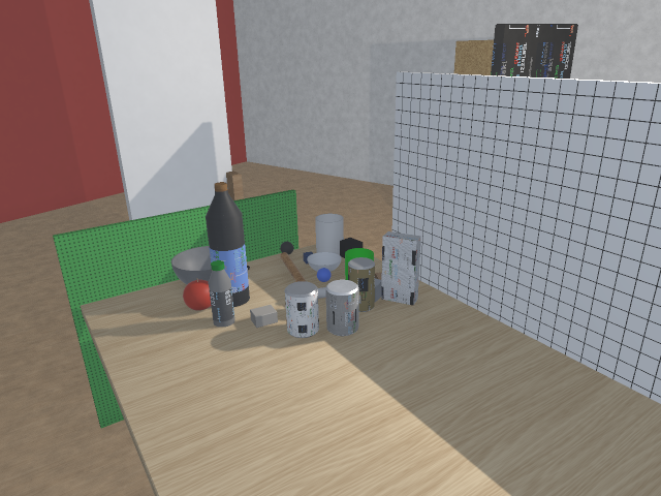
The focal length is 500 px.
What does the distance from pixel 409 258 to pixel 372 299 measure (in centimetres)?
13.4

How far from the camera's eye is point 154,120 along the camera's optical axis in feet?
7.494

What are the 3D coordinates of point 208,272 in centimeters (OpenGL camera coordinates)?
(-31.9, -6.3, -129.1)

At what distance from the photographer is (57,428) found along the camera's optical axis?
175.2 cm

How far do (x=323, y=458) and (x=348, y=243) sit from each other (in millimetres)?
797

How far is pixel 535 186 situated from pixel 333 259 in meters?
0.593

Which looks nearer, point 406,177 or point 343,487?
point 343,487

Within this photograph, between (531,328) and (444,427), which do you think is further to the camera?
(531,328)

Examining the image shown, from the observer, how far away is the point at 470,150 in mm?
1447

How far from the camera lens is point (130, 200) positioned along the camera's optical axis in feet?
7.661

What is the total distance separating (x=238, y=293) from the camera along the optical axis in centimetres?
125.1

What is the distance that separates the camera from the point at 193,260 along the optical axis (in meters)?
1.433

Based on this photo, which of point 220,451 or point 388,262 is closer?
point 220,451

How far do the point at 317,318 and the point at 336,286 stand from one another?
0.086m

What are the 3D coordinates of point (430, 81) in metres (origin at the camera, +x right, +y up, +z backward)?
(0.305, 0.511, -1.518)

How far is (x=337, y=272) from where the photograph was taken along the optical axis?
1.441 meters

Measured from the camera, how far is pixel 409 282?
1229mm
